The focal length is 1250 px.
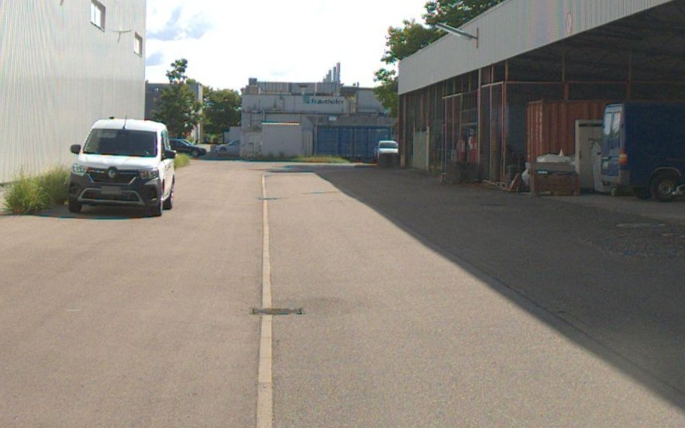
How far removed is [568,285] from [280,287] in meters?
3.09

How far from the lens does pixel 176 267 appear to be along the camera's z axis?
1530 centimetres

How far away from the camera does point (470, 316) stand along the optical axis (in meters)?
11.2

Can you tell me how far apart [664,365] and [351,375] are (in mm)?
2139

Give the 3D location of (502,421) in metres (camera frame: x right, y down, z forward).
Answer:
(0.88, 1.09, 7.04)

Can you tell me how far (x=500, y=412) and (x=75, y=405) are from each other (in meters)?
2.52

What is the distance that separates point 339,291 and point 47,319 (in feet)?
12.5

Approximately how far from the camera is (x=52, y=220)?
21.9 metres

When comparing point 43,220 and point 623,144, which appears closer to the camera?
point 43,220

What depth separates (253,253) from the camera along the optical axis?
1776 centimetres

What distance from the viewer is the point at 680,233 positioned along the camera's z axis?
1998cm

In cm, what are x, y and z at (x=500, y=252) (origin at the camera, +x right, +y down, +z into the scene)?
(213, 49, 1711)

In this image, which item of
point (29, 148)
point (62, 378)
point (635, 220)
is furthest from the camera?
point (29, 148)

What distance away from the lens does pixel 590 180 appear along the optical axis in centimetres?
3519

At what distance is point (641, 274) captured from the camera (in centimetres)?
1411

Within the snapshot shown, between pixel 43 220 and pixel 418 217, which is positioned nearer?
pixel 43 220

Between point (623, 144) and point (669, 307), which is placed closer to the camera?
point (669, 307)

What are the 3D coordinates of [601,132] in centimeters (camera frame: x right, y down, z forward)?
(720, -216, 3516)

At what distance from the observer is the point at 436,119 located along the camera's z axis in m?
57.7

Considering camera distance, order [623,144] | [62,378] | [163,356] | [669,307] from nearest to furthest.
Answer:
[62,378]
[163,356]
[669,307]
[623,144]

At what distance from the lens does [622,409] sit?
738 centimetres

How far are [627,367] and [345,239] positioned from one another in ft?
37.0

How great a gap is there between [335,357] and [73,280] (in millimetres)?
5176
